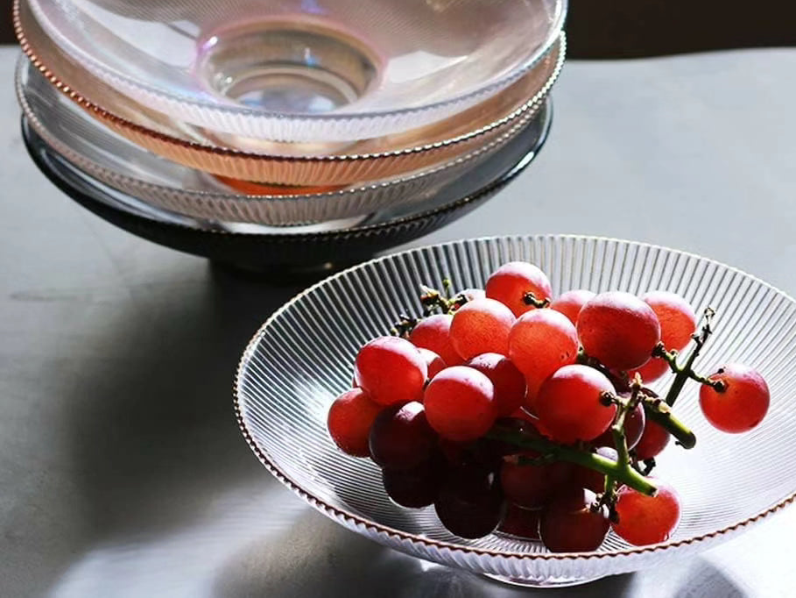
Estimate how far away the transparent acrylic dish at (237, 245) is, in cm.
78.6
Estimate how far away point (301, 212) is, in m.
0.802
